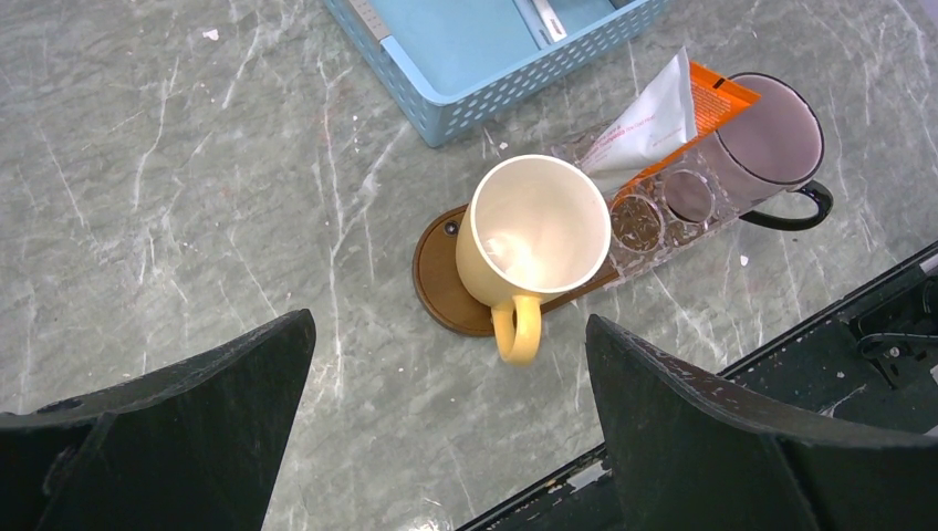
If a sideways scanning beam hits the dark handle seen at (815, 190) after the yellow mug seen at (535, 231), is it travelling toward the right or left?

Right.

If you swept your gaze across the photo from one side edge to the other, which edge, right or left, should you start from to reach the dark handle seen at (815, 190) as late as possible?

Left.

